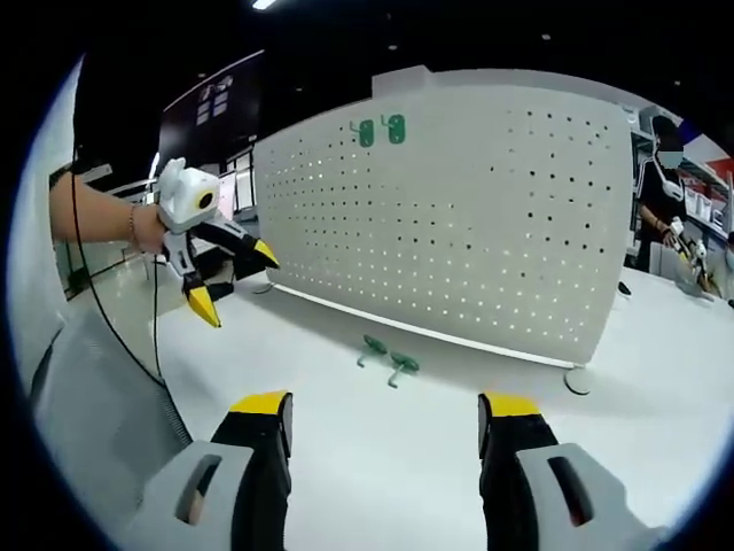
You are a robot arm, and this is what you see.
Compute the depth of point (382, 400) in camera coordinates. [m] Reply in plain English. The depth of point (382, 400) is 0.263 meters.
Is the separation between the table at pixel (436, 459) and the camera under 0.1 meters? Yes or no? no
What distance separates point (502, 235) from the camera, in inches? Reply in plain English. Looking through the camera, point (502, 235) is about 10.8 inches away.
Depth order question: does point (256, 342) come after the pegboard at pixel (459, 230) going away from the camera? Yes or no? yes
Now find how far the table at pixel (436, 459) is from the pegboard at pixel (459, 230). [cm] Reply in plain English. The distance of the pegboard at pixel (459, 230) from the table at pixel (436, 459) is about 27.1 centimeters.
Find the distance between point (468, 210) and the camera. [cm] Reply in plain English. Seen from the camera, point (468, 210) lies at a depth of 28.7 centimeters.
